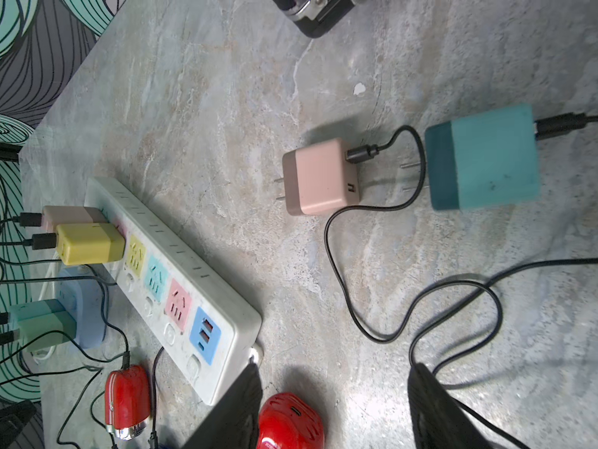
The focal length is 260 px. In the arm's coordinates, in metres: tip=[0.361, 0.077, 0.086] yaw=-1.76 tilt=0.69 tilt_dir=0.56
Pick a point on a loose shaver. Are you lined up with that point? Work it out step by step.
Loose shaver: pixel (288, 435)
Going straight down, the gripper lands at: (395, 317)
Offset right in the image ≈ -0.066 m
Offset up in the image ≈ -0.079 m
Image right, in the arm's axes = (cos(yaw), sin(yaw)) = (cos(-1.76), sin(-1.76)) = (-0.188, -0.982)
Image up, in the arm's axes = (-sin(yaw), cos(yaw)) = (0.982, -0.188)
Move = offset right × image right + offset up × image up = -0.066 × (-0.188, -0.982) + (-0.079) × (0.982, -0.188) = (-0.065, 0.080) m
New position = tip + move = (0.361, 0.077) + (-0.065, 0.080) = (0.296, 0.157) m
Distance to move = √((-0.065)² + 0.080²) = 0.103 m
Lined up (within 0.02 m)? 0.103 ≥ 0.02, so no
